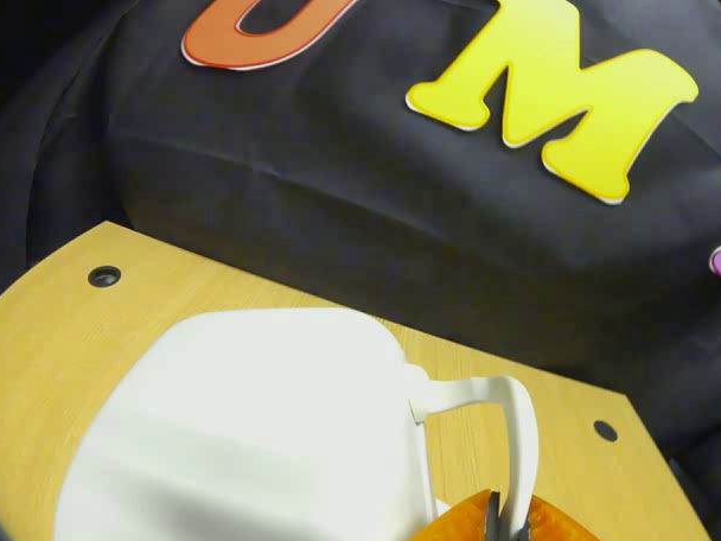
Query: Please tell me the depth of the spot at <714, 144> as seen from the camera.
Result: 357 mm
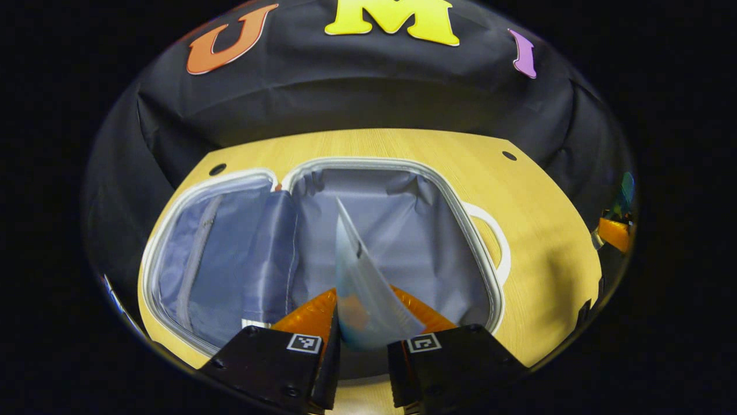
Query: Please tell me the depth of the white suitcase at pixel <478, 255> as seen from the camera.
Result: 158 mm
